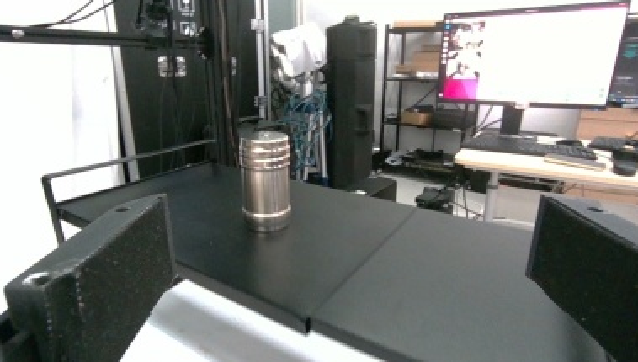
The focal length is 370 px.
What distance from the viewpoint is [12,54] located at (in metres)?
1.393

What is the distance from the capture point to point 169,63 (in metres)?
1.960

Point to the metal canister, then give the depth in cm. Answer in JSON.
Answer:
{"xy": [265, 182], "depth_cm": 29.8}

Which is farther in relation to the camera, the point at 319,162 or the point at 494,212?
the point at 319,162

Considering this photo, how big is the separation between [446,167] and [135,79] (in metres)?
2.293

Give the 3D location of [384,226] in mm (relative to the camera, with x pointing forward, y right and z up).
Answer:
(325, 58, -40)

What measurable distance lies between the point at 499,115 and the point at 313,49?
59.83 inches

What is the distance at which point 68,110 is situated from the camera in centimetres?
158.1

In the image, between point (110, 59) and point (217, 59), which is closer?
point (217, 59)

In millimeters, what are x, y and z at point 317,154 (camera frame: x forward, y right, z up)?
(2565, -12, 188)

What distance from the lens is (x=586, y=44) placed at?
1.285 metres

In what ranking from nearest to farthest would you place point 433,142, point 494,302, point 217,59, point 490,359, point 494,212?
1. point 490,359
2. point 494,302
3. point 217,59
4. point 494,212
5. point 433,142

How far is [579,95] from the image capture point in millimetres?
1327

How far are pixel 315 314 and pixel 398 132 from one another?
3.393 meters

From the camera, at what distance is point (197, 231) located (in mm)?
311

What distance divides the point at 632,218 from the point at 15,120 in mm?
2480

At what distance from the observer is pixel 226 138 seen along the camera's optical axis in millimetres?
1447

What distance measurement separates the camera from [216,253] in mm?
276
